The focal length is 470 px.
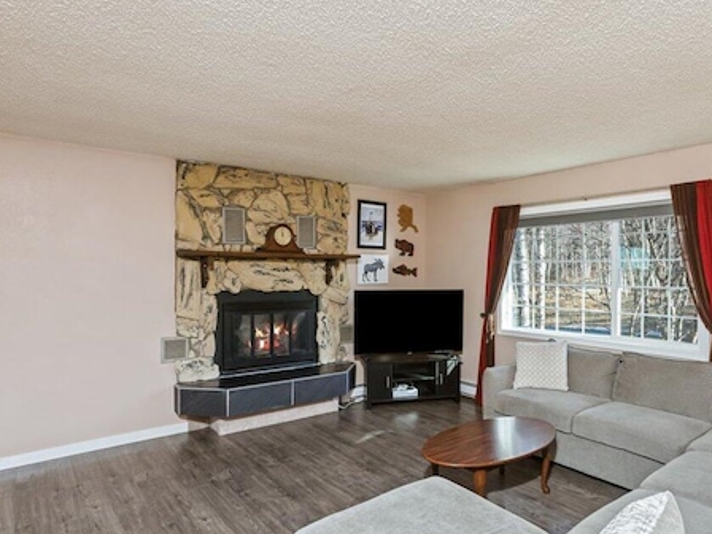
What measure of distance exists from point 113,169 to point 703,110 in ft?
14.6

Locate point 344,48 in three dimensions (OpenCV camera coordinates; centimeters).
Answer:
(-5, -98, 208)

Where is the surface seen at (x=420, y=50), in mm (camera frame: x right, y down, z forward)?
(294, -975, 2063)

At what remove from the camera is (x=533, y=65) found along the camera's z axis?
7.13ft

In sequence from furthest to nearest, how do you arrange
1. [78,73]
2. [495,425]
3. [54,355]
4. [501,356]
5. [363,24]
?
[501,356] → [54,355] → [495,425] → [78,73] → [363,24]

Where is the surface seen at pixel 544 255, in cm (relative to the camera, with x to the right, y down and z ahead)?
(204, -13, 490)

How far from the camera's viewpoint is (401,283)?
5.96 meters

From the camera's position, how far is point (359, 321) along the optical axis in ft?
17.0

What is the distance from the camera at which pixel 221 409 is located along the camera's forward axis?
4.21m

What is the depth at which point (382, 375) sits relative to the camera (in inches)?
201

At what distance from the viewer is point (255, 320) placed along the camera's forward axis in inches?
193

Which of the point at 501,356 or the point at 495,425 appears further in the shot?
the point at 501,356

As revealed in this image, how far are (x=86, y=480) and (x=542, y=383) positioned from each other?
3.51 metres

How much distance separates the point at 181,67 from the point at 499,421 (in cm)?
296

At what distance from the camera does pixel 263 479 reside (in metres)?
3.43

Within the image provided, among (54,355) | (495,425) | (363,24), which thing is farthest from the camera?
(54,355)

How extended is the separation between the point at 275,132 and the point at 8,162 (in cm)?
205

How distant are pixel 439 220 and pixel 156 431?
3.83 m

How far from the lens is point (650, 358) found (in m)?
3.48

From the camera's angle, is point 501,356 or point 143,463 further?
point 501,356

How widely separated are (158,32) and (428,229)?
14.8 ft

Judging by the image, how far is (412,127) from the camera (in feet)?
10.6
